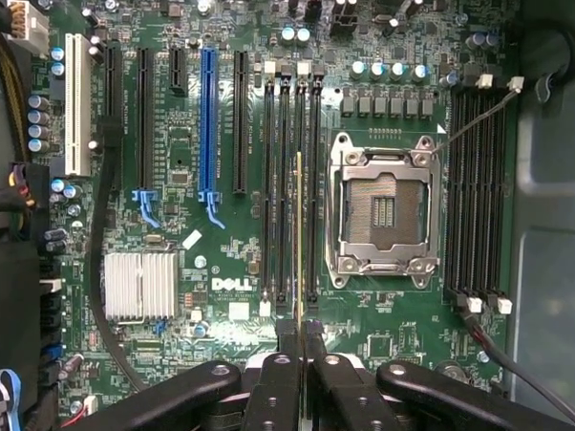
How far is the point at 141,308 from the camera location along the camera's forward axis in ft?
0.797

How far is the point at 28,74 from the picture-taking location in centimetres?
23.5

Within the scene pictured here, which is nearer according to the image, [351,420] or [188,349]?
[351,420]

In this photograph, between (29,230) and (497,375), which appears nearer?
(29,230)

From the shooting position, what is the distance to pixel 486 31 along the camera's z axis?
254 millimetres

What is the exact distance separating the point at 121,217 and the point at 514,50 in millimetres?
288

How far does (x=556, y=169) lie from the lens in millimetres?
228

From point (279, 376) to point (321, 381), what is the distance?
1.1 cm

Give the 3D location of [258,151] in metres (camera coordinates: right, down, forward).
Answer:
(-0.019, -0.042, 0.249)

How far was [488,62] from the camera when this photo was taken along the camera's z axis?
10.02 inches

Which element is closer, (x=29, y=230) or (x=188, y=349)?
(x=29, y=230)

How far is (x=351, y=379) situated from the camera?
0.097m

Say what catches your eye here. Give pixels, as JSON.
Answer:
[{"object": "long thin green ram stick", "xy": [299, 236]}]

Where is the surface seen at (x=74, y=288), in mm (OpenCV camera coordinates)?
(-142, 48, 247)

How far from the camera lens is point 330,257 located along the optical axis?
251mm

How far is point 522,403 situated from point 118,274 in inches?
11.08

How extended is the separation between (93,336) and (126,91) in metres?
0.165

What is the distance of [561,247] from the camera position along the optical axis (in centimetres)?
22.1
